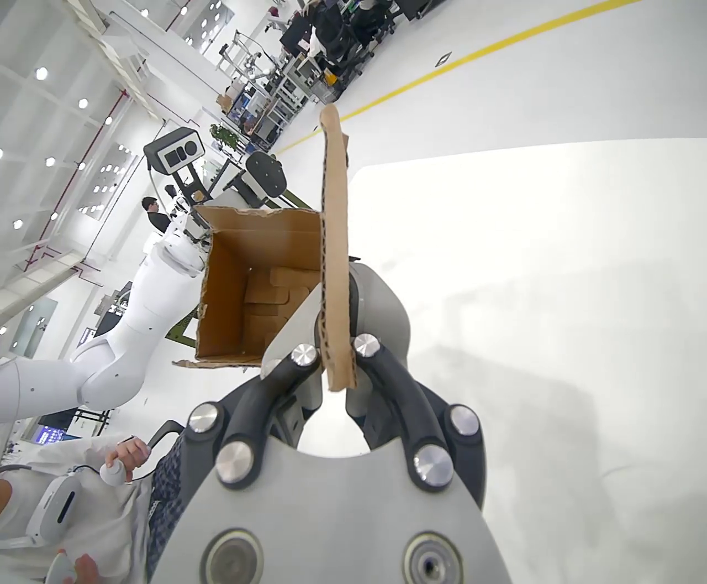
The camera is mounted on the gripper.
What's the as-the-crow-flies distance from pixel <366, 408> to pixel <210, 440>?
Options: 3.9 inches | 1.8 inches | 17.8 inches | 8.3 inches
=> 1.8 inches
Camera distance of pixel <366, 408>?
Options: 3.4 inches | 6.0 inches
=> 3.4 inches
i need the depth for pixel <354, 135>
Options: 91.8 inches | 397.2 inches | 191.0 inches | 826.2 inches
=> 91.8 inches
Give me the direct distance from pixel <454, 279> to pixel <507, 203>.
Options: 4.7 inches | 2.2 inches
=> 4.7 inches
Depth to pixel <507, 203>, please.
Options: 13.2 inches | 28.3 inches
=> 13.2 inches
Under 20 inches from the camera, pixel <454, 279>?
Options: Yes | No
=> Yes
